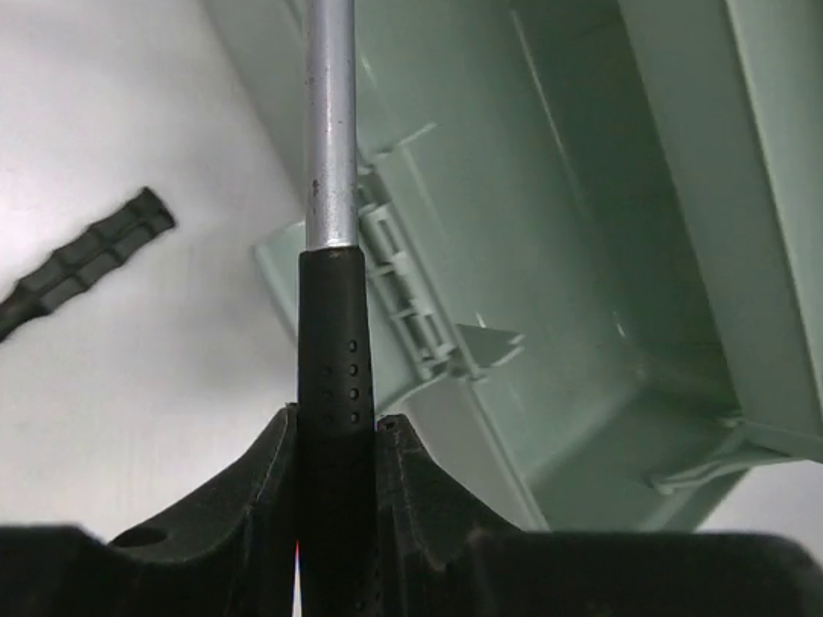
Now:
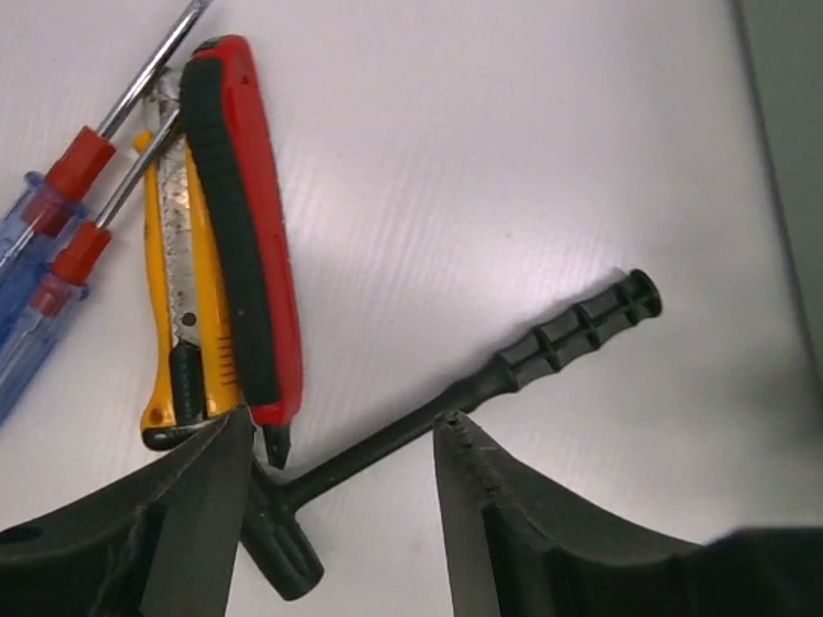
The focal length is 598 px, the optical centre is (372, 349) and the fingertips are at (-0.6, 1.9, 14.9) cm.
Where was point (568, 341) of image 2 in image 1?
[89, 260]
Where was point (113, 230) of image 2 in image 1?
out of view
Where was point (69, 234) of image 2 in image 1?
out of view
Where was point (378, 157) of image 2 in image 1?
out of view
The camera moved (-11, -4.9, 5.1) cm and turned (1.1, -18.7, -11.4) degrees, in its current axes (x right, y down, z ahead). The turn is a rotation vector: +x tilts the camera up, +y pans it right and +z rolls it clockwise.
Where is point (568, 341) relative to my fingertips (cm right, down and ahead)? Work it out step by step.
Same point in image 1: (89, 260)
Lens distortion: small
Without the rotation = (89, 260) rotated by (-1.1, 18.7, 11.4) degrees = (321, 248)
Parallax in x = 321 - 568 = -247 px
Pixels from centre = 321 - 372 = -51 px
Depth = (focal length × move right - pixels from centre × move ahead) / parallax = (598 × (-11) - (-51) × 5.1) / (-247) = (-6578 - (-260.1)) / (-247) = -6317.9 / (-247) = 25.6 cm
Right of the camera = (x - centre x) × depth / focal length = (568 - 372) × 25.6 / 598 = 8.4 cm
Down from the camera = (y - centre y) × depth / focal length = (341 - 349) × 25.6 / 598 = -0.3 cm
Offset = (right, down, depth) - fingertips = (8.4, -0.3, 25.6) - (-0.6, 1.9, 14.9) = (9.0, -2.2, 10.7) cm
Would closing now pinch that exact spot? no
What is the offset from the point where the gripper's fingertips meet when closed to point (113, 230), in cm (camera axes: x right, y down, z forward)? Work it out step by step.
Same point in image 1: out of view, so can't triangulate
Depth ≈ 23.4 cm
Right of the camera = (x - centre x) × depth / focal length = (113 - 372) × 23.4 / 598 = -10.1 cm
Down from the camera = (y - centre y) × depth / focal length = (230 - 349) × 23.4 / 598 = -4.7 cm
Offset = (right, down, depth) - fingertips = (-10.1, -4.7, 23.4) - (-0.6, 1.9, 14.9) = (-9.5, -6.6, 8.5) cm
Would closing now pinch that exact spot? no
